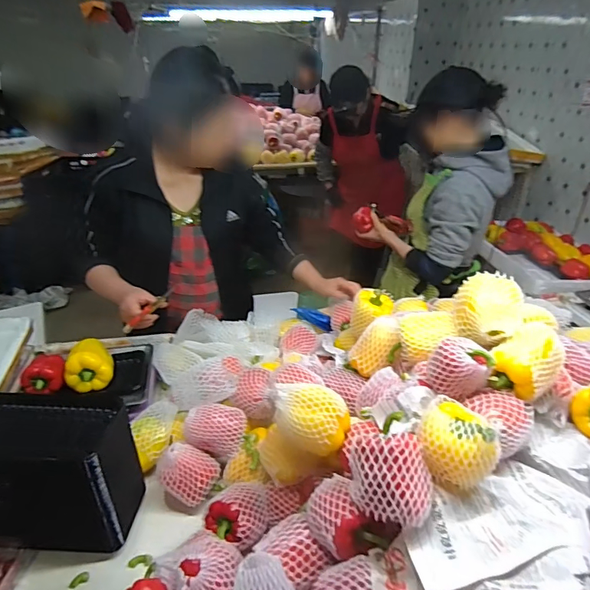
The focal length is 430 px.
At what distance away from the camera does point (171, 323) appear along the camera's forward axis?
1.242 metres

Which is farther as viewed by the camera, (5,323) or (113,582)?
(5,323)

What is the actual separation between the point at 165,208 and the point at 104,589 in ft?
2.639

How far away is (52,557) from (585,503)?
839 mm

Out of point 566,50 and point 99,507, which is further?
point 566,50

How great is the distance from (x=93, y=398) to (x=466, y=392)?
74.5 cm

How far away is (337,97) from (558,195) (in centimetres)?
119.4

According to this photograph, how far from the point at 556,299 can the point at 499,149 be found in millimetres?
594

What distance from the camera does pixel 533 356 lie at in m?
0.652

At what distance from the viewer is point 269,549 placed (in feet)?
1.963

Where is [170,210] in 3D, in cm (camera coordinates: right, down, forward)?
(-32.0, -21.8, 110.1)

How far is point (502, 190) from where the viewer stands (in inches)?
50.51

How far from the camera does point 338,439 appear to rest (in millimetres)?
670

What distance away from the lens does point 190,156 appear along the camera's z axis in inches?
43.22

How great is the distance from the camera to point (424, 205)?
4.572ft

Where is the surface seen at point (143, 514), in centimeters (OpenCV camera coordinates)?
(-27.9, 40.4, 78.9)

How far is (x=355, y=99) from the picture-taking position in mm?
2148

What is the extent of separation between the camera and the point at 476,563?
1.695ft

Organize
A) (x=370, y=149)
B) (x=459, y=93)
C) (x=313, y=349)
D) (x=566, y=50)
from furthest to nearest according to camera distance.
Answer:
(x=370, y=149)
(x=566, y=50)
(x=459, y=93)
(x=313, y=349)

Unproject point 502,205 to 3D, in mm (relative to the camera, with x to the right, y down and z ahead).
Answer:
(1178, -507, 2434)

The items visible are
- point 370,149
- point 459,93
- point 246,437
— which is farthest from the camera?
point 370,149

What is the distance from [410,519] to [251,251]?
943 mm
